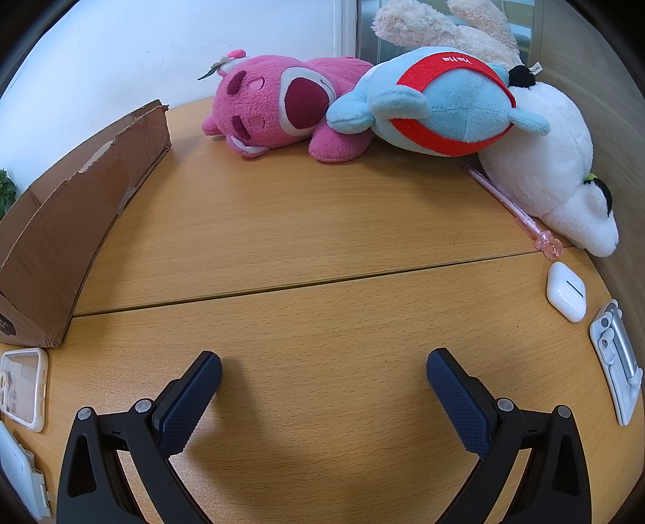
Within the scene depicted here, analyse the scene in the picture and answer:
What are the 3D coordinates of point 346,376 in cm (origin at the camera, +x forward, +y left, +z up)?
(10.4, -1.1, -4.3)

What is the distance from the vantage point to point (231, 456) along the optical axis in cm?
8.2

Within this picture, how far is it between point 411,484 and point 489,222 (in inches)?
7.35

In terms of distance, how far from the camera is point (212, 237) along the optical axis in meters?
0.157

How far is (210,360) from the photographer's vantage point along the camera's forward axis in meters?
0.095

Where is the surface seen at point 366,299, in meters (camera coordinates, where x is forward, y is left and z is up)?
(0.127, -0.023, -0.010)

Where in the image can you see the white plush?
(552, 161)

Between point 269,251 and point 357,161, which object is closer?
point 269,251

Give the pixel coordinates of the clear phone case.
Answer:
(22,387)

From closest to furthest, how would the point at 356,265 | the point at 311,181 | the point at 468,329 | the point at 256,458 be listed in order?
1. the point at 256,458
2. the point at 468,329
3. the point at 356,265
4. the point at 311,181

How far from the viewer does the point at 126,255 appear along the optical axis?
153 millimetres

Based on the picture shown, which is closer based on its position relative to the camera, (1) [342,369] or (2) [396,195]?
(1) [342,369]

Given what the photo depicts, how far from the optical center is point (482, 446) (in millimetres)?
50

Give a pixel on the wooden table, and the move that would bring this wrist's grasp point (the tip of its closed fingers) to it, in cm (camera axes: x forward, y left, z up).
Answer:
(315,226), offset (3.0, 0.6, 7.1)

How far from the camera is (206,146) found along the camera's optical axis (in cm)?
25.9

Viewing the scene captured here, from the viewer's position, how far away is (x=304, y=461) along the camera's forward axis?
0.082m

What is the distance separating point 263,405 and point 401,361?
6.5 cm

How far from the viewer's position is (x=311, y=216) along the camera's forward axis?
165mm

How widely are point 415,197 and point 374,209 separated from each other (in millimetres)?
41

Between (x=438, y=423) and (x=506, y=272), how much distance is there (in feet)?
0.363
